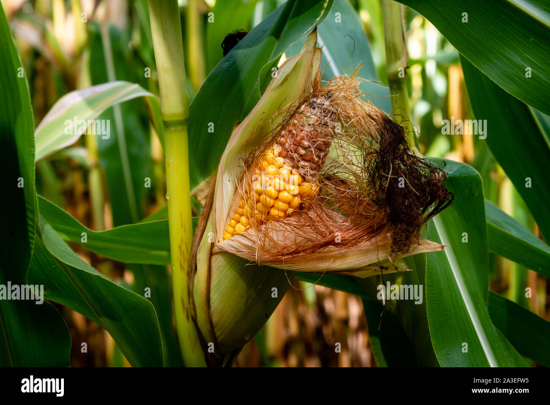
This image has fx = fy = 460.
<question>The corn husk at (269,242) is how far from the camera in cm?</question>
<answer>28.8 centimetres</answer>
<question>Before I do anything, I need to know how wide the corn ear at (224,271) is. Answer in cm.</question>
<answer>7.0 centimetres</answer>
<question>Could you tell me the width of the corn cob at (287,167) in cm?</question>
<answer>4.1 centimetres</answer>
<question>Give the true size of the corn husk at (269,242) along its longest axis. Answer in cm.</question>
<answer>22.1 centimetres</answer>
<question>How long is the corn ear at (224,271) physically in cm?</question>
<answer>22.7 centimetres</answer>
